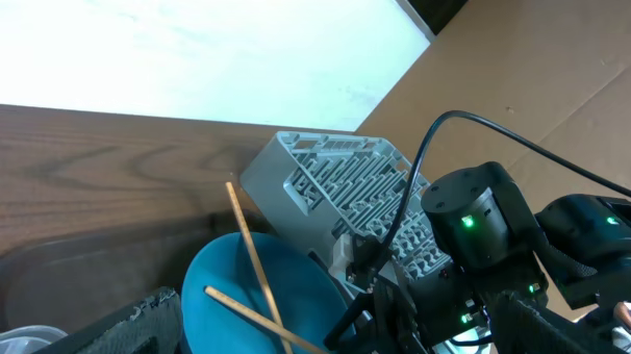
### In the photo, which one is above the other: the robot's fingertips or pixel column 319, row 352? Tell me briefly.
The robot's fingertips appear above pixel column 319, row 352 in the photo.

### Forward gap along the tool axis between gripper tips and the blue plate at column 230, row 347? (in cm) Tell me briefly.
The blue plate is 15.7 cm ahead.

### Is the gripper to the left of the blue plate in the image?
no

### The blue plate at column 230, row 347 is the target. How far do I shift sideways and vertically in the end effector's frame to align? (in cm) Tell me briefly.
Move 10.3 cm to the left and 21.4 cm down.

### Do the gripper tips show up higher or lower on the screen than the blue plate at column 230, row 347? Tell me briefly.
In the image, the gripper tips appear higher than the blue plate at column 230, row 347.

